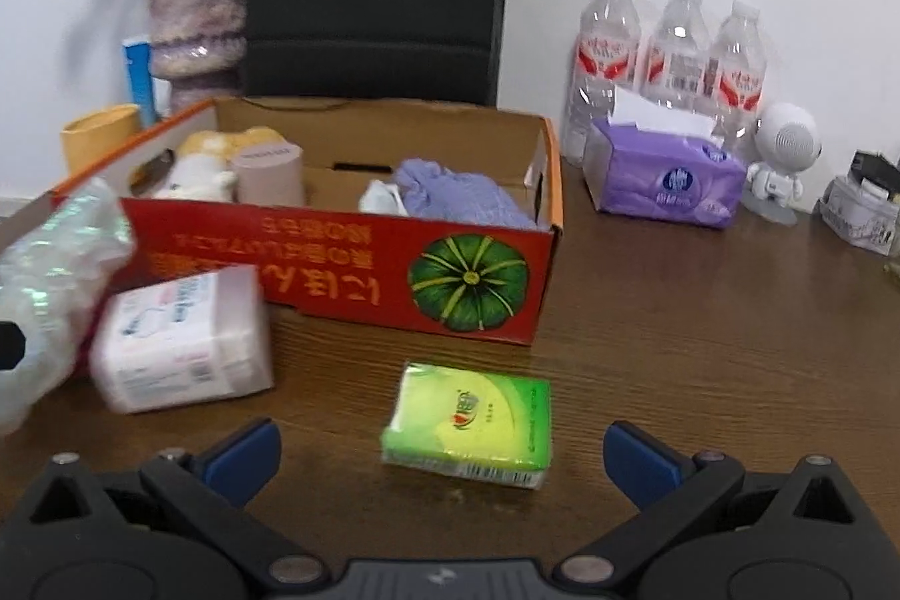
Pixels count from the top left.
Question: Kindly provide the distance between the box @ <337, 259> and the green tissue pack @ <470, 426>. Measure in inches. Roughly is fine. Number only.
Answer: 4

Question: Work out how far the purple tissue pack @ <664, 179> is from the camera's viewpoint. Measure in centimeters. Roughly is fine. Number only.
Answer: 39

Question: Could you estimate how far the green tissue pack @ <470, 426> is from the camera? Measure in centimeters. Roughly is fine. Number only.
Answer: 19

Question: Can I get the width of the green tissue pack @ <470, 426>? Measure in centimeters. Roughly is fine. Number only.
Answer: 6

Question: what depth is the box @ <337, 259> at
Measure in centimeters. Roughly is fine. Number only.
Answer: 25

